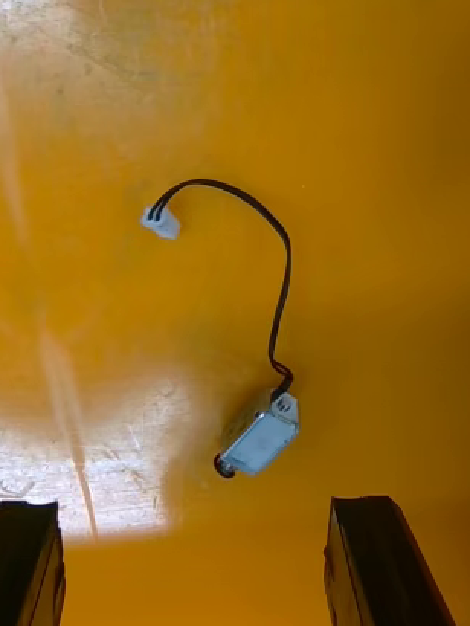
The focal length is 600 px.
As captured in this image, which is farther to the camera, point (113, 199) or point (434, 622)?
point (113, 199)

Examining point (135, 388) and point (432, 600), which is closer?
point (432, 600)

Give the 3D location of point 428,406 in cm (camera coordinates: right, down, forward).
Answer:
(5.1, 2.4, 16.5)

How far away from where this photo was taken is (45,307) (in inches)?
5.81

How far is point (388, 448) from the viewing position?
17.1cm

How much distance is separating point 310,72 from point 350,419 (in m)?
0.090

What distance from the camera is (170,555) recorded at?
0.185 m

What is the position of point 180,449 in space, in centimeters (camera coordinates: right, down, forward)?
(-1.5, 3.7, 16.8)

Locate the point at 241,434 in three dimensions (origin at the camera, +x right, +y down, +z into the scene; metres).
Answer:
(0.002, 0.030, 0.155)

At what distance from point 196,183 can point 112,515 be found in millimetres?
101

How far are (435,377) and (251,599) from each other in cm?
9.0

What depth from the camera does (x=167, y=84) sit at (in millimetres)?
126

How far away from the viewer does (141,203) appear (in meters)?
0.137

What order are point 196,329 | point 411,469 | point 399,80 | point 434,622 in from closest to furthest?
1. point 434,622
2. point 399,80
3. point 196,329
4. point 411,469

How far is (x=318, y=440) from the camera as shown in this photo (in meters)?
0.169

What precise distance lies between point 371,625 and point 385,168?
0.302 feet

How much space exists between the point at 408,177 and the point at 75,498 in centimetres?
12.4

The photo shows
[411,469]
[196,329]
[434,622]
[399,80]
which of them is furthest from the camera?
[411,469]

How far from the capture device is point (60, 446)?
16.6 centimetres

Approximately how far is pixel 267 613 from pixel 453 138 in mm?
150

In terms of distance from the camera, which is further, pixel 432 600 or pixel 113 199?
pixel 113 199

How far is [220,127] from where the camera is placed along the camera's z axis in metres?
0.130

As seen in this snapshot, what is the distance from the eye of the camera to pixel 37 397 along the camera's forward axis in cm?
15.9
